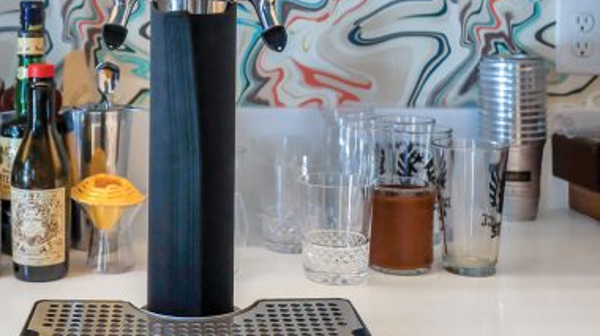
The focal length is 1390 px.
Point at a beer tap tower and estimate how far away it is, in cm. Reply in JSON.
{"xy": [196, 188], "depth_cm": 128.5}
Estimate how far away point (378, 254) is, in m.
1.479
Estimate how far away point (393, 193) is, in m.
1.472
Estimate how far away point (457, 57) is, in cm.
173.7
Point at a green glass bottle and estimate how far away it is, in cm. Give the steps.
Position in the image: (19, 106)
Edges: (3, 248), (32, 2)
Size in pixels = √((32 - 3)² + (248 - 2)²) = 248 px
True size ≈ 26.8 cm
Distance from the camera = focal length × true size / size in pixels = 1390 × 26.8 / 248 = 150.2 cm
